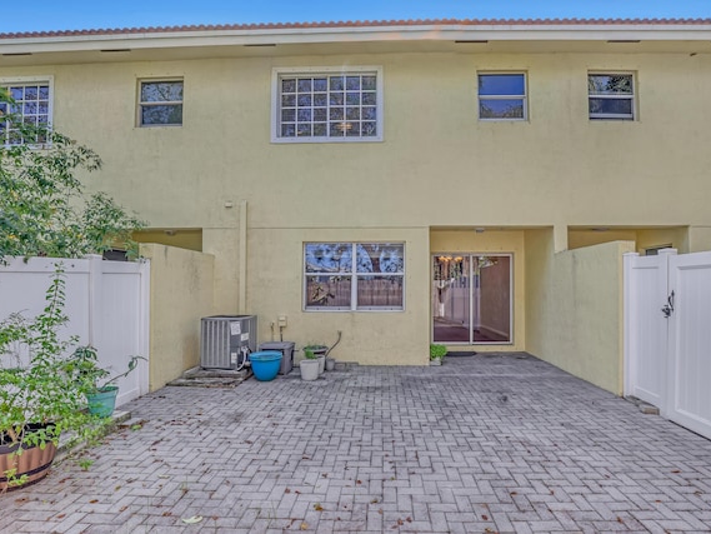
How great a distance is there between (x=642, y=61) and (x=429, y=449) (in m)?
9.26

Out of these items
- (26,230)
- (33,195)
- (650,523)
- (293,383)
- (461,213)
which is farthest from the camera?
(461,213)

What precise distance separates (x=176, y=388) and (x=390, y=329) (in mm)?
4236

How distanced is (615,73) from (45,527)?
453 inches

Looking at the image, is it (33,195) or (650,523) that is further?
(33,195)

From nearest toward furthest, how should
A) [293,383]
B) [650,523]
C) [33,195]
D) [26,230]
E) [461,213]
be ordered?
[650,523]
[26,230]
[33,195]
[293,383]
[461,213]

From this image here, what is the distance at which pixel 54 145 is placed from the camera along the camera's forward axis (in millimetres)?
8693

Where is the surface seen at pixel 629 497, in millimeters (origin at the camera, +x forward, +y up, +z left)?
(3459, -1947, -2318)

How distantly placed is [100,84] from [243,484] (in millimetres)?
9325

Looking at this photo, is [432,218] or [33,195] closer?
[33,195]

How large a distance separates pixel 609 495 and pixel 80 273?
6.18m

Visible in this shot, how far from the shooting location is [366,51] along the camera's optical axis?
28.7ft

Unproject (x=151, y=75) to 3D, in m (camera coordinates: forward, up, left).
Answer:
(9.19, 4.22, 4.49)

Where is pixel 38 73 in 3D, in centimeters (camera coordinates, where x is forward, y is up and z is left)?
(930, 430, 705)

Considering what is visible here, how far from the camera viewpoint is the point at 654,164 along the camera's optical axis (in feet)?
28.0

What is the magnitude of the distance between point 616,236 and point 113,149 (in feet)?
39.0

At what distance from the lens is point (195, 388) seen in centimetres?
705

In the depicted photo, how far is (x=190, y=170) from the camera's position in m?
9.05

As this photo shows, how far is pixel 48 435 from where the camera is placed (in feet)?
11.9

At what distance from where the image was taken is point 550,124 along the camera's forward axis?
8666 millimetres

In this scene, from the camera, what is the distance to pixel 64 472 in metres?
4.00

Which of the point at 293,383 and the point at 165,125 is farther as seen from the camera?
the point at 165,125

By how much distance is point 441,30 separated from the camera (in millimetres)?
8090
